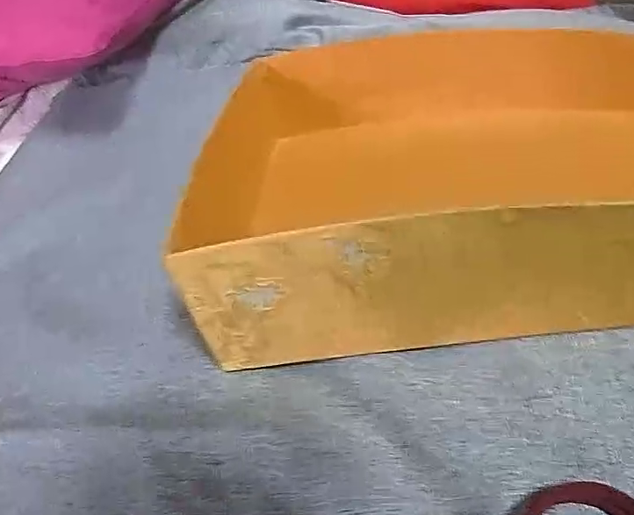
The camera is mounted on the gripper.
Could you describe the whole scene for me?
An open, empty orange box with a shiny gold outer side sits on a grey fabric surface, and the gold covering is worn away in a couple of patches. Something bright pink is at the top left and something red is along the top edge. Part of a dark red curved object shows at the bottom right.
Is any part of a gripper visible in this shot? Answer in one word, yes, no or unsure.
Unsure
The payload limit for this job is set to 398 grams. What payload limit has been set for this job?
The payload limit is 398 grams.
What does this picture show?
It shows an open orange box with a worn gold outer side resting on grey fabric.
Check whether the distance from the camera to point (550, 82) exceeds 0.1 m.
Yep.
